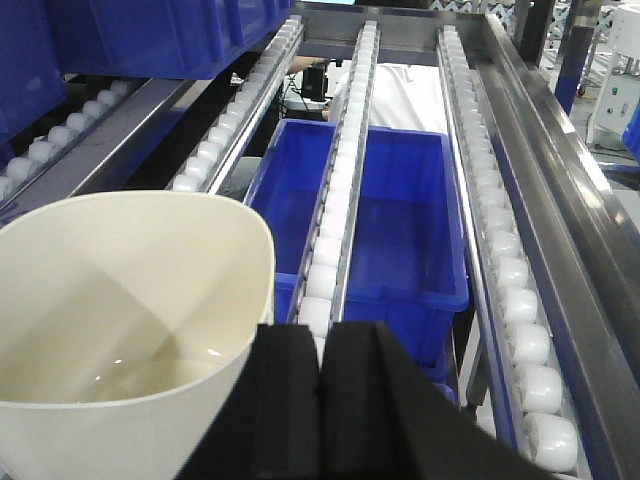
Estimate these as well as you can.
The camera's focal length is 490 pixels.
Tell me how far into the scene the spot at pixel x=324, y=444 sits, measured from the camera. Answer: 0.080 meters
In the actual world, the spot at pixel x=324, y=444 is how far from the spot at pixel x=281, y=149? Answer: 0.968 meters
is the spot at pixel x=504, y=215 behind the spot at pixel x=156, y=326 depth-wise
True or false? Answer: True
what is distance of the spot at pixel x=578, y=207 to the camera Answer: 0.454 meters
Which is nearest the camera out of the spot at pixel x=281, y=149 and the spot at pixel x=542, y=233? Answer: The spot at pixel x=542, y=233
